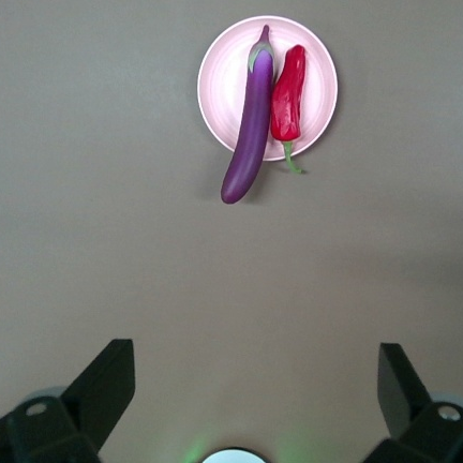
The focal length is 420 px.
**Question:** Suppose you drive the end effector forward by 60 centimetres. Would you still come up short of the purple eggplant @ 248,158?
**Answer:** no

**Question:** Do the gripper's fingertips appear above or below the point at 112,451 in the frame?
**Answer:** above

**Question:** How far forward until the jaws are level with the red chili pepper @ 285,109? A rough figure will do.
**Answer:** 42 centimetres

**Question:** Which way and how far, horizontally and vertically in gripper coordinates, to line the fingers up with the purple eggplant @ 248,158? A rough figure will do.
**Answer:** left by 4 centimetres, up by 10 centimetres

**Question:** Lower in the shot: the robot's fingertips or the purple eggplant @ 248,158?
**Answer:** the robot's fingertips

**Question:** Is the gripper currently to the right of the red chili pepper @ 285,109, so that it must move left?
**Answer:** no

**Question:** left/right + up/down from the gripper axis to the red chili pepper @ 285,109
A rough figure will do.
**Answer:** right by 1 centimetre; up by 16 centimetres

